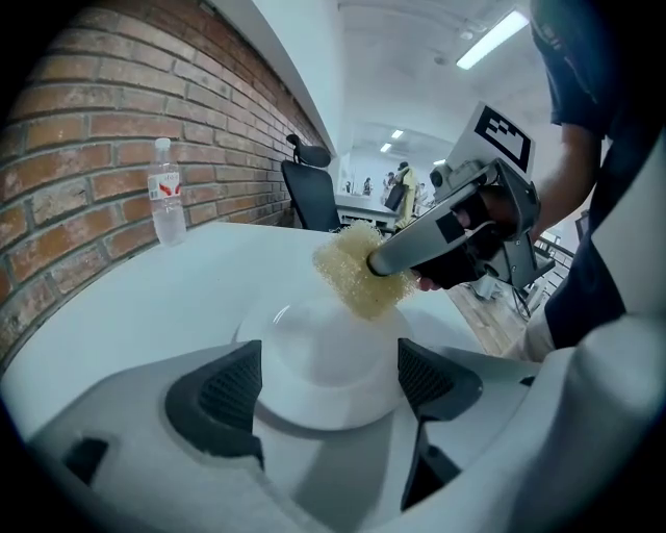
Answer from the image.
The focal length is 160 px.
Measured from the camera, the closer of the surface at [439, 213] and the white plate located at [303, 345] is the surface at [439, 213].
Checking the surface at [363, 136] against the surface at [380, 211], the farther from the camera turns out to be the surface at [363, 136].
Seen from the camera, the surface at [336, 367] lies at a depth of 11.0 cm.
The estimated depth of the surface at [218, 246] from the camera is 28.1 cm.
Between the surface at [272, 278] and the surface at [231, 233], the lens is nearest to the surface at [272, 278].
